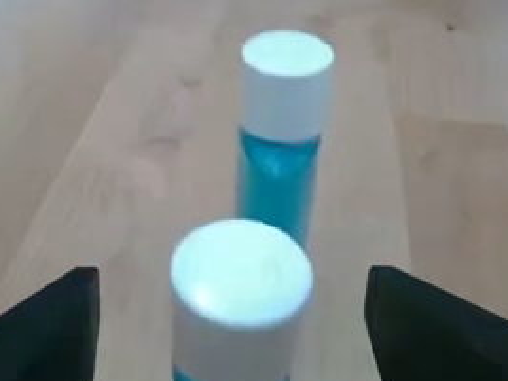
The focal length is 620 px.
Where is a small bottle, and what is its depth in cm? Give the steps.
Position in the image: (241, 268)
Opposite edges: (175, 367), (289, 367)
Size in pixels = 289 − 175 = 114 px
Real size ≈ 1.9 cm
Depth = focal length × real size ÷ size in pixels = 620 × 1.9 ÷ 114 = 10.3 cm
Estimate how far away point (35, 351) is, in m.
0.073
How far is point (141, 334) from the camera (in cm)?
19.6
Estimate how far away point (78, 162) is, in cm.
26.8
